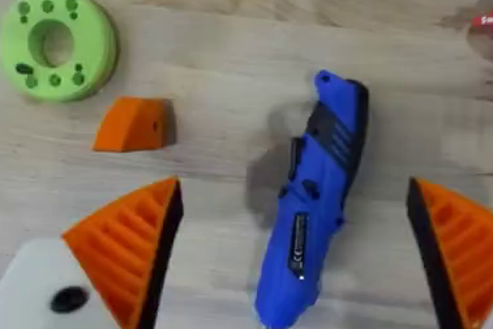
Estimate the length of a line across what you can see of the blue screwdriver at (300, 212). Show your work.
Real size ≈ 5.2 cm
Edge pixels: (278, 207), (342, 223)
Size in pixels = sqrt((342 - 278)^2 + (223 - 207)^2) = 66 px
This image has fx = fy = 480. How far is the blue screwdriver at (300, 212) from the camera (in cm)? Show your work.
Distance = focal length * real size / size in pixels = 480 * 5.2 / 66 = 37.8 cm
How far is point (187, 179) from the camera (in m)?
0.398
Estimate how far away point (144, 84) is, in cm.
39.2
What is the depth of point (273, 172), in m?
0.396
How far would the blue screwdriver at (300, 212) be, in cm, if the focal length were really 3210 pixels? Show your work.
Distance = focal length * real size / size in pixels = 3210 * 5.2 / 66 = 252.9 cm
